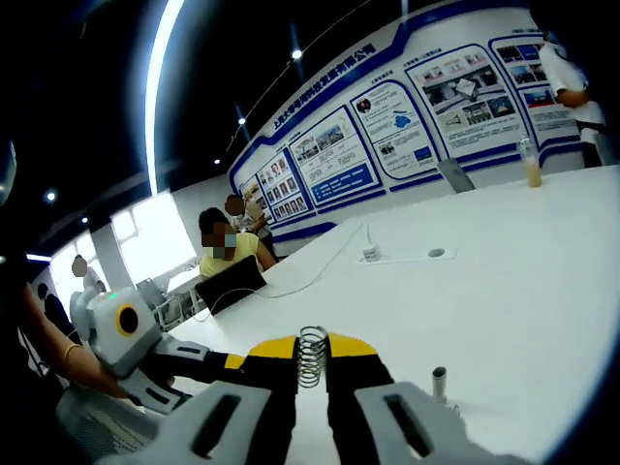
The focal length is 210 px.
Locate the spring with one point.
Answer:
(310, 356)

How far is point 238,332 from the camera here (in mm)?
422

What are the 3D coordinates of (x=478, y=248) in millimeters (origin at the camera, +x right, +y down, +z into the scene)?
(342, 19, 321)

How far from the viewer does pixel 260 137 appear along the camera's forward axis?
3.261 metres

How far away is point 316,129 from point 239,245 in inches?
83.41

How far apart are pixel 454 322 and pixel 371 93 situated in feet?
7.636

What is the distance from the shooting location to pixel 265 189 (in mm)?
3808

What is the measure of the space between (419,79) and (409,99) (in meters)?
0.261

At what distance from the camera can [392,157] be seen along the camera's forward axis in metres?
1.972

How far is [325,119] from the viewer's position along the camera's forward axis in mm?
2289

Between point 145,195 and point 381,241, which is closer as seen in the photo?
point 381,241

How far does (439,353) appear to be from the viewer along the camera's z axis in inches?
6.92

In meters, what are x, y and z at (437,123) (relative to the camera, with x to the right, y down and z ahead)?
(1.194, -1.117, 1.457)

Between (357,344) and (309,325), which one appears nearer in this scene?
(357,344)

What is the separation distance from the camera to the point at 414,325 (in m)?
0.242

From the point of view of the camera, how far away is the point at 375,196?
2.361 m

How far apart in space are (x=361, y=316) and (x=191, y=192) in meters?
5.080

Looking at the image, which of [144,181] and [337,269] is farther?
[144,181]
